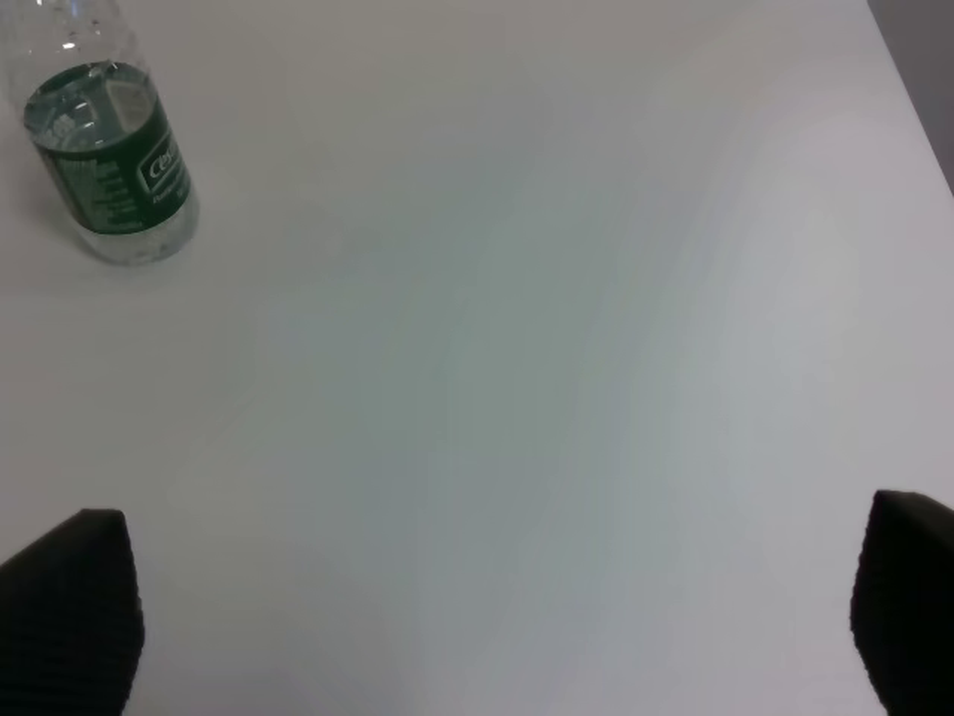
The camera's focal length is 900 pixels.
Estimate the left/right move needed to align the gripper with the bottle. Left: 6.5 inches.
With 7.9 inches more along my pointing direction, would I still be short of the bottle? Yes.
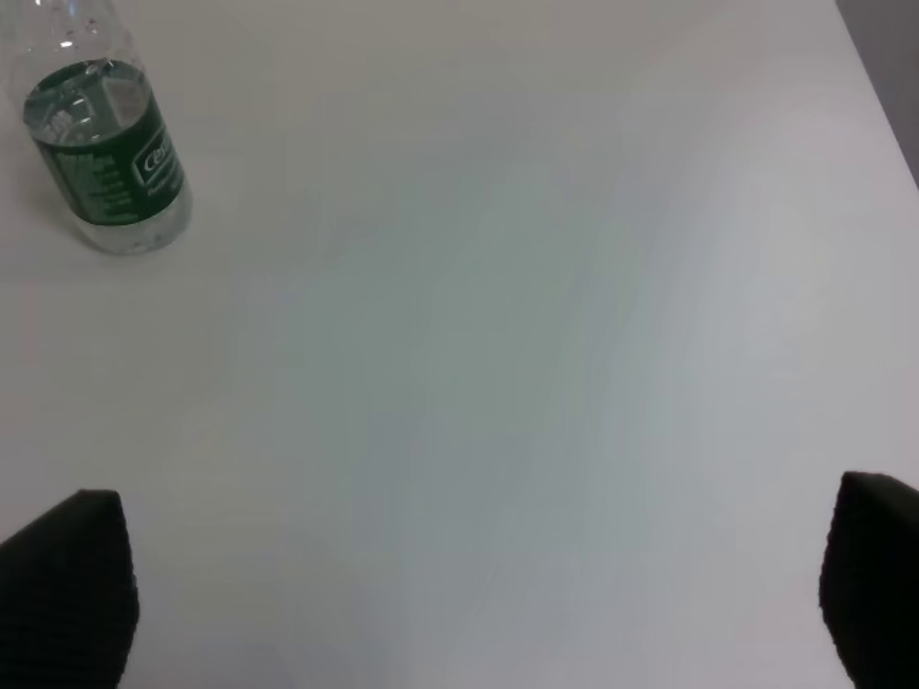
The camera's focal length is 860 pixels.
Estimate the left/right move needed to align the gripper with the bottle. Left: 6.5 inches.
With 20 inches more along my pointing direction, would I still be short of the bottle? No.
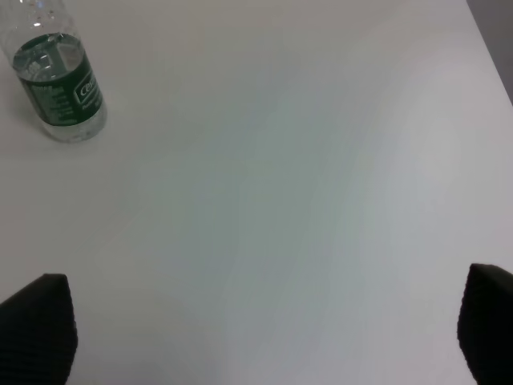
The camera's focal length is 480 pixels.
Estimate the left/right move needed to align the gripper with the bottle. Left: 6.5 inches.
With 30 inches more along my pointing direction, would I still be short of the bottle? No.
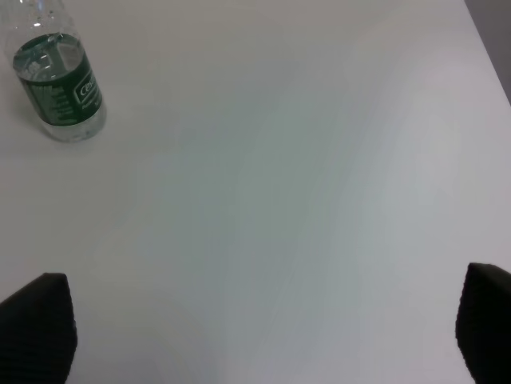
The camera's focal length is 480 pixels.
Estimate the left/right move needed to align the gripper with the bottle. Left: 6.5 inches.
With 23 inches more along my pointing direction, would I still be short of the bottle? No.
